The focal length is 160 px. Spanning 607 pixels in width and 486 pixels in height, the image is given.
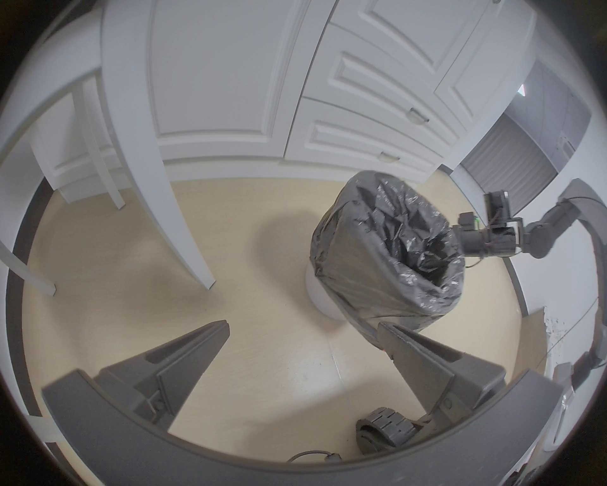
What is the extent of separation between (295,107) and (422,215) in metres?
0.369

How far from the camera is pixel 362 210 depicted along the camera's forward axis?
170mm

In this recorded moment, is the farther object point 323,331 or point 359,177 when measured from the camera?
point 323,331

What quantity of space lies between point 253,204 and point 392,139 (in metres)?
0.521

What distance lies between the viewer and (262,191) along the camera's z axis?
47.8 centimetres

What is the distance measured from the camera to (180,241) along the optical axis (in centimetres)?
15.6

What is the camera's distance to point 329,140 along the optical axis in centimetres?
43.9

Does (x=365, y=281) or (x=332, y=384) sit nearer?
(x=365, y=281)

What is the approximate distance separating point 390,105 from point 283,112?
0.317 metres

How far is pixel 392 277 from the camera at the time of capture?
14.1cm

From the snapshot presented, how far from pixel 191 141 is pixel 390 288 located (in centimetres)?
49.8

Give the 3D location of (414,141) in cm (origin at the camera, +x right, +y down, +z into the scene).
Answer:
(42.8, -39.2, 49.5)

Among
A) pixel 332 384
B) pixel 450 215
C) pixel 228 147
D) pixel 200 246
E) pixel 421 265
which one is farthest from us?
pixel 450 215

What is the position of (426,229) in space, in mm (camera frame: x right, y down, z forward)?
(209, -24, 237)

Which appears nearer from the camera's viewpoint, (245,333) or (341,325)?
(245,333)

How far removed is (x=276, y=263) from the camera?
14.80 inches

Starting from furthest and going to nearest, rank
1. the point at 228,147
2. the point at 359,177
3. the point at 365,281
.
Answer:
the point at 228,147 → the point at 359,177 → the point at 365,281

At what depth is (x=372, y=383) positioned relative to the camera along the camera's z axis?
286 mm

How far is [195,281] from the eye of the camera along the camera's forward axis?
11.71 inches

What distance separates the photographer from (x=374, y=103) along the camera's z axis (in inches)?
13.68

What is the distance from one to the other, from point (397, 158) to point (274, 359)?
76.8 cm

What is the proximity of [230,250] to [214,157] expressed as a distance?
0.263 meters

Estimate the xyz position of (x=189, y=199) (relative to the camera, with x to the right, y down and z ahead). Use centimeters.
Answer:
(-31.4, -12.1, 38.8)
